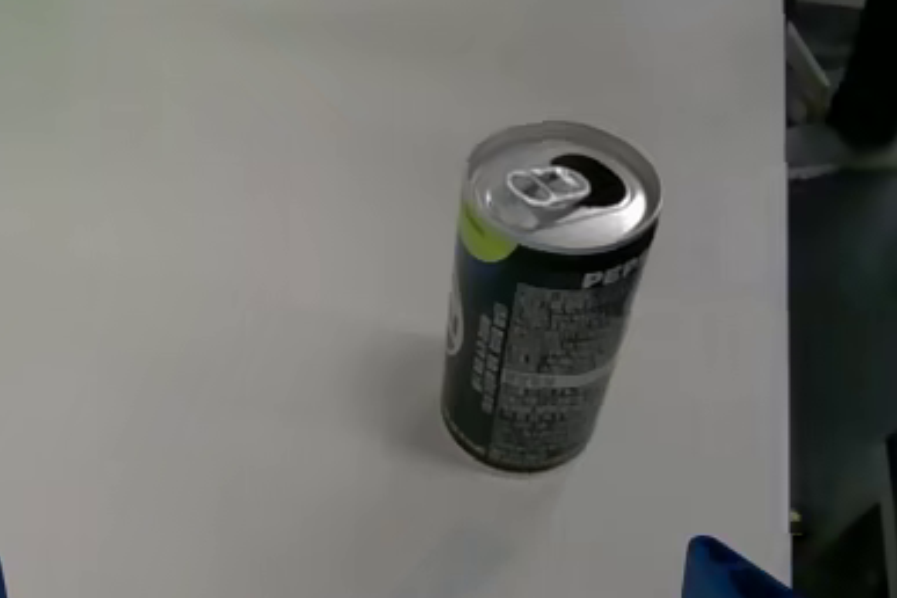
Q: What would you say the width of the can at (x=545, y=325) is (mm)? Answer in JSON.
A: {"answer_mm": 49}
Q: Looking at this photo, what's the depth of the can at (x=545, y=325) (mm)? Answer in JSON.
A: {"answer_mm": 242}
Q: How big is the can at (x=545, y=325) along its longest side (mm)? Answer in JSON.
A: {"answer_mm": 110}
